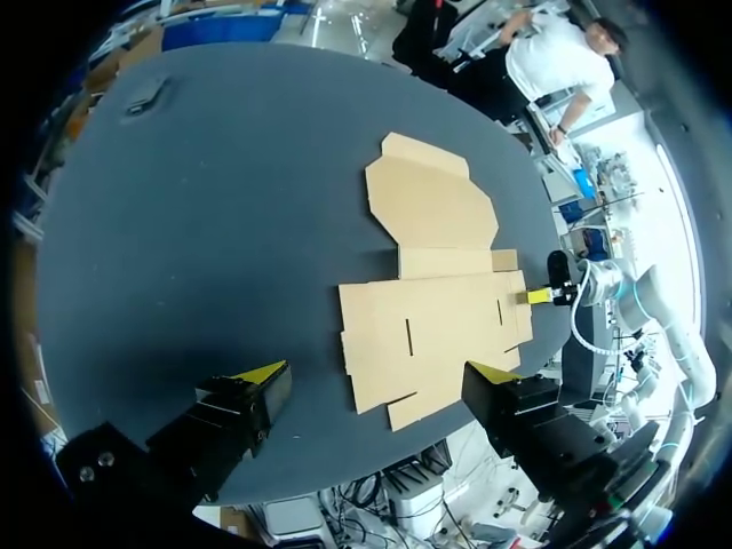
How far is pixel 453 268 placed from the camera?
0.333m

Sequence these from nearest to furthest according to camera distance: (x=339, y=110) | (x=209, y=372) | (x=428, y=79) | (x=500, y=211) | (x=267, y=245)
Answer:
(x=209, y=372) < (x=267, y=245) < (x=339, y=110) < (x=500, y=211) < (x=428, y=79)

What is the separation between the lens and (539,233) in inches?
20.75

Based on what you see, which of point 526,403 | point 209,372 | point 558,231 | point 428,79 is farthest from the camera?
point 558,231

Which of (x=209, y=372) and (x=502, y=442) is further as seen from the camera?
(x=209, y=372)

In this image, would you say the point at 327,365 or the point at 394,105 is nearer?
the point at 327,365

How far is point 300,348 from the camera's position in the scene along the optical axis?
0.722ft

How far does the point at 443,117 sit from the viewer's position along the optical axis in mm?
410

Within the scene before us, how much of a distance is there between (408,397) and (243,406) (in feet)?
0.795

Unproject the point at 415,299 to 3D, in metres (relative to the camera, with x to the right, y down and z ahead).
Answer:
(0.048, 0.020, 0.293)

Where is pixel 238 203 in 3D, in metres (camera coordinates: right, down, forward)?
(-0.142, -0.082, 0.209)

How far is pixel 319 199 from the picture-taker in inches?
10.00

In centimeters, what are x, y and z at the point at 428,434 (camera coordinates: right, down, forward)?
(6.9, 20.2, 27.2)

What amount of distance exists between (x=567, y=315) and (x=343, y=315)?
0.720m

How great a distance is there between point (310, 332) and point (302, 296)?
36mm

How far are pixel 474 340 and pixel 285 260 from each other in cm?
28.1

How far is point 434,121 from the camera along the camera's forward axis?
38.8 cm

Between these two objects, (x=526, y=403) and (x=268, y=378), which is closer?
(x=526, y=403)

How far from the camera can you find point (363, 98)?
0.314m

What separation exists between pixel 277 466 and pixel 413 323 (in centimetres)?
23.0

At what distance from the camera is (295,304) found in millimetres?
225

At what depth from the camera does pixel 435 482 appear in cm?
77.2

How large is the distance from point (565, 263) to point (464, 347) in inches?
11.87
